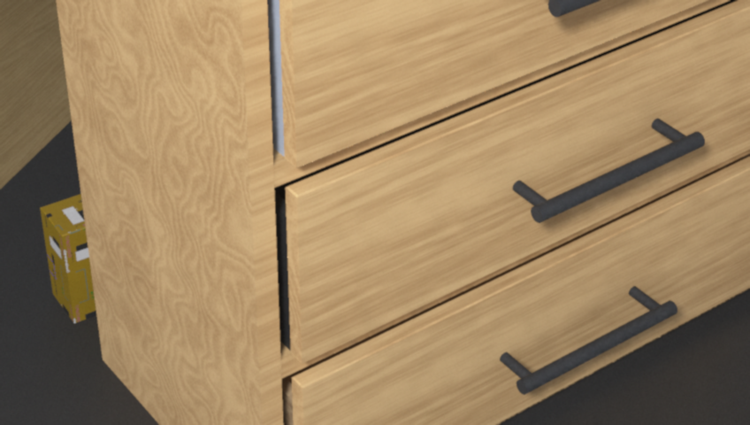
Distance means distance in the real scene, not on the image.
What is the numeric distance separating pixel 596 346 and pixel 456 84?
0.261 meters

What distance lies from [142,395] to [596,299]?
334 millimetres

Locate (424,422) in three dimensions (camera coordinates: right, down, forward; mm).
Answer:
(34, 141, 1060)

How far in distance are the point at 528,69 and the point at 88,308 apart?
451 mm

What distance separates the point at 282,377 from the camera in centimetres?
96.5

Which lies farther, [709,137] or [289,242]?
[709,137]

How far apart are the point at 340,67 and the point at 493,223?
7.71 inches

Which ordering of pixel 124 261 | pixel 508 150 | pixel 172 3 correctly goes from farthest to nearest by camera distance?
pixel 124 261 → pixel 508 150 → pixel 172 3

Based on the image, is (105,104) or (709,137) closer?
(105,104)

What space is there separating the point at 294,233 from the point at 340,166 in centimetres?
4.6

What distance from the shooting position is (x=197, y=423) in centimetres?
106.9

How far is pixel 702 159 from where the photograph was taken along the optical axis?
110.5cm

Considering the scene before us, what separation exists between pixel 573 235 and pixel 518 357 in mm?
93

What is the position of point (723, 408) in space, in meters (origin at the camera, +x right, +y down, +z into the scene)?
(0.255, 0.143, 1.154)

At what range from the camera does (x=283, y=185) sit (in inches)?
43.06

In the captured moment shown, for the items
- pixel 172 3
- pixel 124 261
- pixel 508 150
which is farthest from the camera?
pixel 124 261

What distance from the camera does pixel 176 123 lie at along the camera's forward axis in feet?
3.011

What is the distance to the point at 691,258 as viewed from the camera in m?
1.163

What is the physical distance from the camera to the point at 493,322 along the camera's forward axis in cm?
105.0

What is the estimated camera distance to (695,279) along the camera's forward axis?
1181mm

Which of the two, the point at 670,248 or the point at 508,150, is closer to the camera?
the point at 508,150

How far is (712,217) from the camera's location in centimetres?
115.1

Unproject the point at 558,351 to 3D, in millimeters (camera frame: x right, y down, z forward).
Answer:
(130, 98, 1116)
